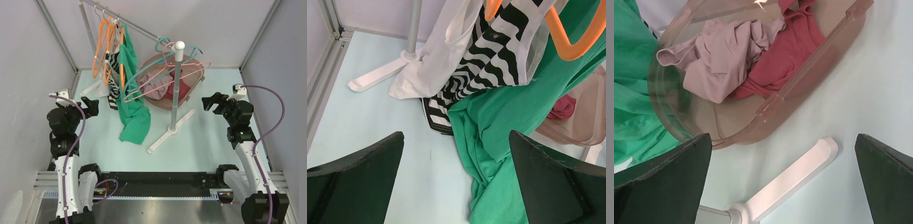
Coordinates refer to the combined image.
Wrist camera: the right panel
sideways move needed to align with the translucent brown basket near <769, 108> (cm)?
Left: 1.8 cm.
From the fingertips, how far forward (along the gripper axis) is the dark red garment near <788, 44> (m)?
About 0.301 m.
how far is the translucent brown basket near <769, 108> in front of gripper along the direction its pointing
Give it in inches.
About 4.5 in.
